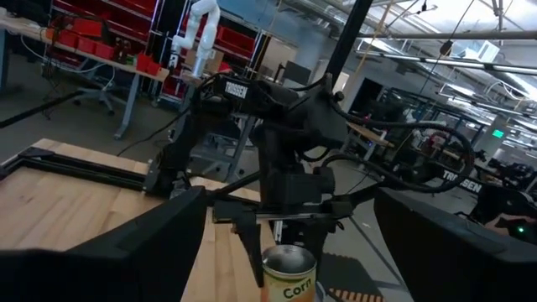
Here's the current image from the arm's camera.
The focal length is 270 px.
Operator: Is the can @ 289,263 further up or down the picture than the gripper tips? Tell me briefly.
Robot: The can @ 289,263 is further down in the picture.
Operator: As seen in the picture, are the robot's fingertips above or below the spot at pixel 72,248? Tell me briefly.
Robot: The robot's fingertips appear above the spot at pixel 72,248 in the picture.
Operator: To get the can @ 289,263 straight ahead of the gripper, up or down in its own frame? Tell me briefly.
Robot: Go down.
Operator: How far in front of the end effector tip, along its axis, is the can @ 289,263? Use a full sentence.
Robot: In the gripper's forward direction, the gap from the tips to the can @ 289,263 measures 17.4 cm.
